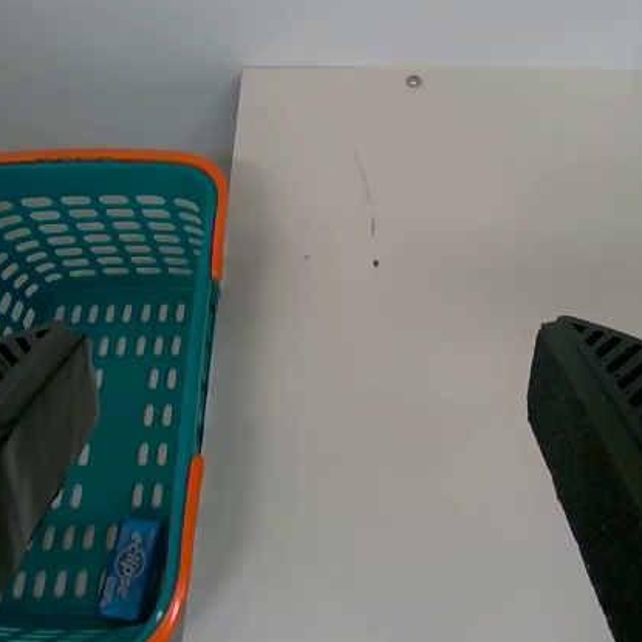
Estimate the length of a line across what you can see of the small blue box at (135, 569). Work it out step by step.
True size ≈ 3.9 cm
Opposite edges: (108, 563), (152, 574)
Size in the image = sqrt((152 - 108)^2 + (574 - 563)^2) = 45 px
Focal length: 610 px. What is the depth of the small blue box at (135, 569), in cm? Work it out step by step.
Distance from the camera = focal length * true size / size in the image = 610 * 3.9 / 45 = 52.9 cm
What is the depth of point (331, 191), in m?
0.54
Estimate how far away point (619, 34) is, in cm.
57.1
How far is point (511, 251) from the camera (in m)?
0.51
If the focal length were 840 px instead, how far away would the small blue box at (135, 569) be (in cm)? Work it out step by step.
Distance from the camera = focal length * true size / size in the image = 840 * 3.9 / 45 = 72.8 cm
